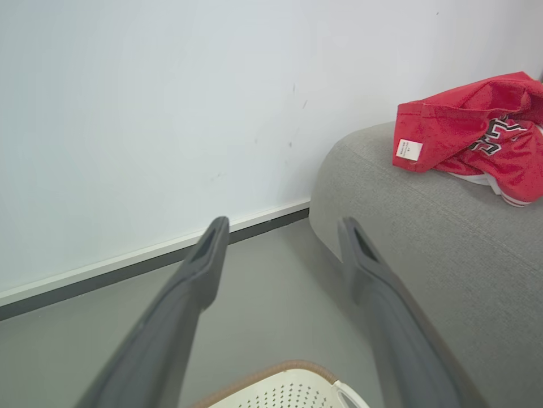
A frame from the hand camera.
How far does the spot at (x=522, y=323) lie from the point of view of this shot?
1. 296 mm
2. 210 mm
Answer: 1.
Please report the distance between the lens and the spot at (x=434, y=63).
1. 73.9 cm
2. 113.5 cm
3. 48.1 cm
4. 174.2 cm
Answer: 1.
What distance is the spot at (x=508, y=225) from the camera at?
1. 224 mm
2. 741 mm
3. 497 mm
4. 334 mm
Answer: 4.
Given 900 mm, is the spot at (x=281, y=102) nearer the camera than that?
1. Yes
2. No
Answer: 1.
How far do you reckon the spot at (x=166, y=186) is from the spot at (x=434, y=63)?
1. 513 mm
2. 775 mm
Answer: 2.
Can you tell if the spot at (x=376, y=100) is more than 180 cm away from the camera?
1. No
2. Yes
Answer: 1.
